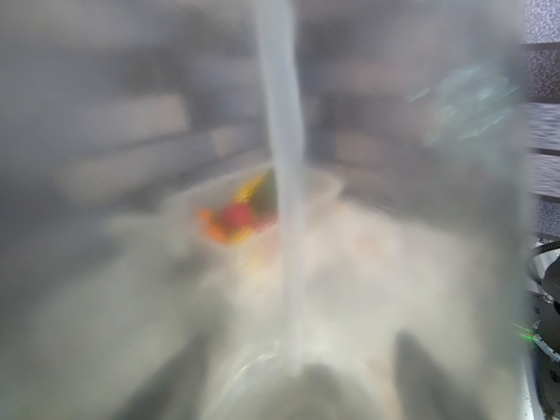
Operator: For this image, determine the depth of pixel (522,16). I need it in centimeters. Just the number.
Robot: 40.2
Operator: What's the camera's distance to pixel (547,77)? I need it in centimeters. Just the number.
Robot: 40.9
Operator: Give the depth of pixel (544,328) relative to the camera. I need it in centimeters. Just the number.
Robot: 29.8
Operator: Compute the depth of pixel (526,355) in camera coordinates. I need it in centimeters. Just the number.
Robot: 30.5
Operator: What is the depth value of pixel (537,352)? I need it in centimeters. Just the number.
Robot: 29.9
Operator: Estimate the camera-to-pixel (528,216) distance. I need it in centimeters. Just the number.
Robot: 50.0
